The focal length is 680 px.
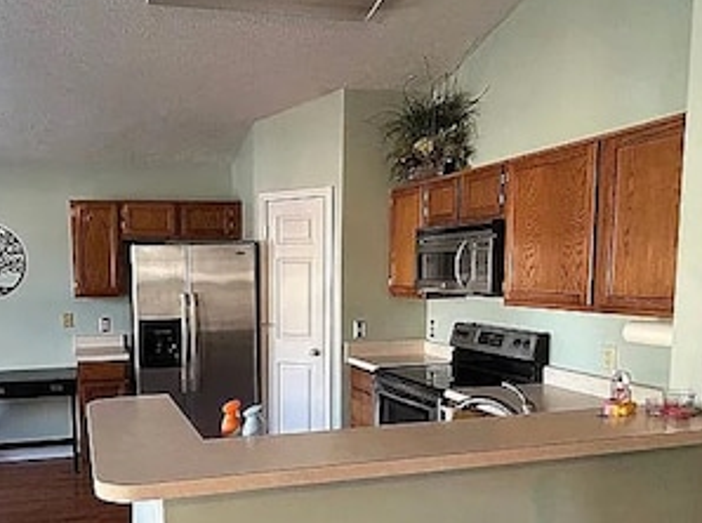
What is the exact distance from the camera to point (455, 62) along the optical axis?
437 centimetres

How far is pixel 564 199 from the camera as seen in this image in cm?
321

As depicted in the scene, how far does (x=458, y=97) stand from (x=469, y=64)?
7.5 inches

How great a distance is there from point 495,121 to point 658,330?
1610mm

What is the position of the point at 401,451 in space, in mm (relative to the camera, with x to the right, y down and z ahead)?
(121, 494, 1779)

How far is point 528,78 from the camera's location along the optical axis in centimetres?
384

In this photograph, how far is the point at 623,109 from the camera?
328cm

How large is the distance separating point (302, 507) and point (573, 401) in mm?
1990

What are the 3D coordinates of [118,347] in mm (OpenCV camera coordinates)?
(-1840, 678, 5127)

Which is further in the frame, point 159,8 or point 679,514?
point 159,8

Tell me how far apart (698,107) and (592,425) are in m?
0.99

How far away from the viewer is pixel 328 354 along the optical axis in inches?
181

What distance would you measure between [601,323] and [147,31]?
2610 millimetres

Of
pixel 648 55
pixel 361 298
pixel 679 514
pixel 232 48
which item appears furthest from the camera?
pixel 361 298

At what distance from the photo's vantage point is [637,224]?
285 cm

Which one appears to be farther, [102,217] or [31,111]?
[102,217]

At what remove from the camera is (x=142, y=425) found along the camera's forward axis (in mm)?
1913

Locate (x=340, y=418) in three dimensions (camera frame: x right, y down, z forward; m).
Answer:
(-0.09, 1.06, 4.56)

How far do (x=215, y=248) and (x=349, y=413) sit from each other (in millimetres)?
1501

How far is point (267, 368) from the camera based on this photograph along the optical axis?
4.97m

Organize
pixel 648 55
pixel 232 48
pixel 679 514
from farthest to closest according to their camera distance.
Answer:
pixel 232 48, pixel 648 55, pixel 679 514

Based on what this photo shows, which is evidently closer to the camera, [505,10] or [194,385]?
[505,10]

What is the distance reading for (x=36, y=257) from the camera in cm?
509
